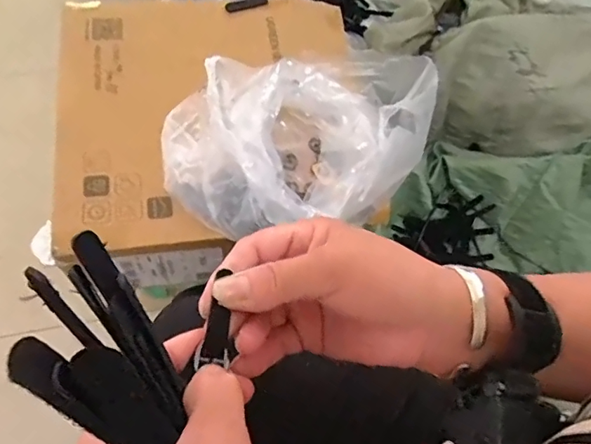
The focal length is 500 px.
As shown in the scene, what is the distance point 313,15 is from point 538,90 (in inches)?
15.45

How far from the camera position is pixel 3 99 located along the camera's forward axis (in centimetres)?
101.4

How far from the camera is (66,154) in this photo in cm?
56.6

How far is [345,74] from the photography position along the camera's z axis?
60.8 centimetres

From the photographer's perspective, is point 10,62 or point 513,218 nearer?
point 513,218

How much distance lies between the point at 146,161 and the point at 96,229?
3.88 inches

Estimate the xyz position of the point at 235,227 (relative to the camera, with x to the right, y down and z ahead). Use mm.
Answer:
(-65, 6, 536)

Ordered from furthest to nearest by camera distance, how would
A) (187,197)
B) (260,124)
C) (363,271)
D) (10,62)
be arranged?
(10,62) > (187,197) > (260,124) > (363,271)

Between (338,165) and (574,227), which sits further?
(574,227)

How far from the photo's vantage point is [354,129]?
0.55 metres

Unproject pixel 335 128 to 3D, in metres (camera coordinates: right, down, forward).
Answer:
(0.047, -0.110, 0.585)

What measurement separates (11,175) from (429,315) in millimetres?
951

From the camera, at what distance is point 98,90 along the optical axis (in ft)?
1.98

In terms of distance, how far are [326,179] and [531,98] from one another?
44.9cm

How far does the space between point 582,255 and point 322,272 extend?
674mm

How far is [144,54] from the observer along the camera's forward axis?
2.076 feet

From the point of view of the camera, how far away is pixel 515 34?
0.82 metres

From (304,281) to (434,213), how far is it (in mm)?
682

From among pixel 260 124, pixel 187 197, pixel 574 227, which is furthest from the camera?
pixel 574 227

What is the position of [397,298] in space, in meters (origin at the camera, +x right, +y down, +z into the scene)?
(0.050, 0.038, 0.243)

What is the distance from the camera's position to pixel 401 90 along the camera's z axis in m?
0.61

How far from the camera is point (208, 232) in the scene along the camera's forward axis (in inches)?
21.38

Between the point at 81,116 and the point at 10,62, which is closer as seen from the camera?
the point at 81,116
